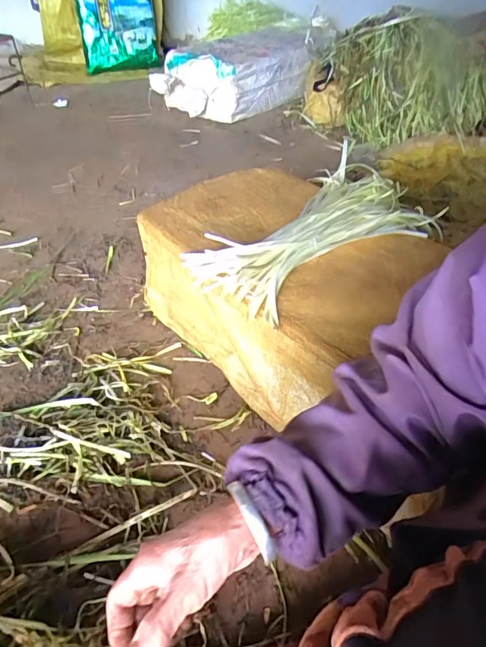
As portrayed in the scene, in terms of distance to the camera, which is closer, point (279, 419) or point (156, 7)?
point (279, 419)

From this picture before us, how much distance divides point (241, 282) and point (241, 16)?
209.0cm

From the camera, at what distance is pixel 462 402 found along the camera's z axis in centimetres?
30.1

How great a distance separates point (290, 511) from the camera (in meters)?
0.302

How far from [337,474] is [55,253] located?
87.5 centimetres

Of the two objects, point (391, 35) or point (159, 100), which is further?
point (159, 100)

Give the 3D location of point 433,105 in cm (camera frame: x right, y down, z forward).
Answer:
(57.5, -65.7, 134.1)

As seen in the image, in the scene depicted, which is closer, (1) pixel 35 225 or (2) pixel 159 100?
(1) pixel 35 225

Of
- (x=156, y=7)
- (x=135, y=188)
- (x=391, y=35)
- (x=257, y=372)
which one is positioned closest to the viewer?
(x=257, y=372)

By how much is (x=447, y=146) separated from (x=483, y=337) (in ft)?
4.293

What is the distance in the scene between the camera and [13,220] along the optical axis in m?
1.075

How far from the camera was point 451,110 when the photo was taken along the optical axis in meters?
1.321

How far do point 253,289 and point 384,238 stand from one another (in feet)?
0.812

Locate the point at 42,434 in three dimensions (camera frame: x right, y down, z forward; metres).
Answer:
(-0.297, 0.165, 0.646)

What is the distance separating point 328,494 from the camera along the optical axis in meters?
0.305

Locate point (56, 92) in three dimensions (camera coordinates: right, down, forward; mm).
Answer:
(-754, -934, 1757)

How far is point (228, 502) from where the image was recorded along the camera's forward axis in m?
0.310

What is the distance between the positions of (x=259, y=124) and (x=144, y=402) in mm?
1241

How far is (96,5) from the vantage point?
5.765 feet

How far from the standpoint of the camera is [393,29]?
144.4 cm

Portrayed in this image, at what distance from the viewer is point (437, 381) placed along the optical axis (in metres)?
0.314

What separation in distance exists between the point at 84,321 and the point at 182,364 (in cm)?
22.5

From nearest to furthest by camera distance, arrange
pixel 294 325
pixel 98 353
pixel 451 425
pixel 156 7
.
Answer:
1. pixel 451 425
2. pixel 294 325
3. pixel 98 353
4. pixel 156 7
